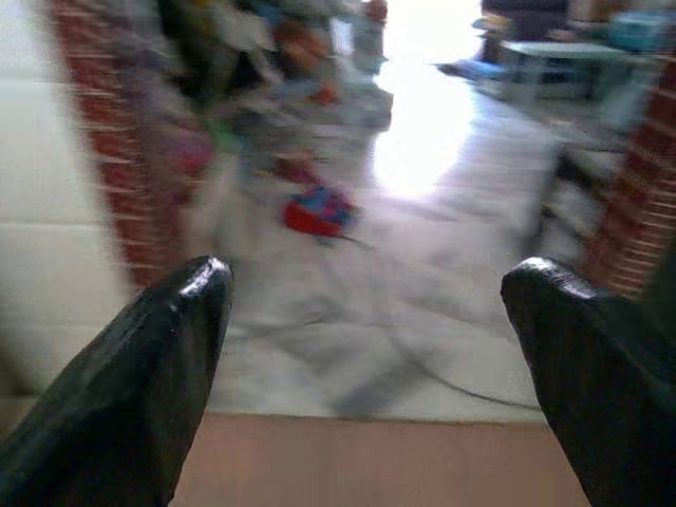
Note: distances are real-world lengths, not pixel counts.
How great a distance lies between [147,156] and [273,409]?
1.883 ft

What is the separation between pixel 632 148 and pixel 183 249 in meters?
0.86

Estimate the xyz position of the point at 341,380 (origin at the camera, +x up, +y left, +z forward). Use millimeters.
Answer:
(-306, -6, 989)

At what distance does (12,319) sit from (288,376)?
56.5 centimetres

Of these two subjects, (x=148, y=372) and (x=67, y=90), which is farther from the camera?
(x=67, y=90)

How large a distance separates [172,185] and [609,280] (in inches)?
33.43

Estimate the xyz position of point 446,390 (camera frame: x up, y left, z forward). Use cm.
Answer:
(-32.4, -24.4, 97.5)

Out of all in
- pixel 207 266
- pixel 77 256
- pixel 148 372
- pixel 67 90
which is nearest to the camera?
pixel 148 372

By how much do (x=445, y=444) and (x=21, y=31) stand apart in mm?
982

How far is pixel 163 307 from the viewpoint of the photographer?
0.230 feet

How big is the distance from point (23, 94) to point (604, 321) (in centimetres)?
73.9

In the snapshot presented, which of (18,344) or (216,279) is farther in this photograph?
(18,344)

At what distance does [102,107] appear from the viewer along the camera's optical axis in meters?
0.59

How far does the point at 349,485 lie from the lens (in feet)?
2.67

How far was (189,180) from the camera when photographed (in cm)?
90.5

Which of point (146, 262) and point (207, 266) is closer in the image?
point (207, 266)

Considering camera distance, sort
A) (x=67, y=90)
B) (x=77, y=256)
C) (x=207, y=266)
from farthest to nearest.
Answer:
1. (x=77, y=256)
2. (x=67, y=90)
3. (x=207, y=266)

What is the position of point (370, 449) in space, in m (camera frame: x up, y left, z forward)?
(-0.407, -0.063, 0.864)

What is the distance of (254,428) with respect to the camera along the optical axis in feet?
2.93

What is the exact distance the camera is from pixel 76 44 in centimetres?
55.2

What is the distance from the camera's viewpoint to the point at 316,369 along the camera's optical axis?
1.02 m

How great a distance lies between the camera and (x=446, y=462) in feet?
2.81

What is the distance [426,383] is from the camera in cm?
98.6
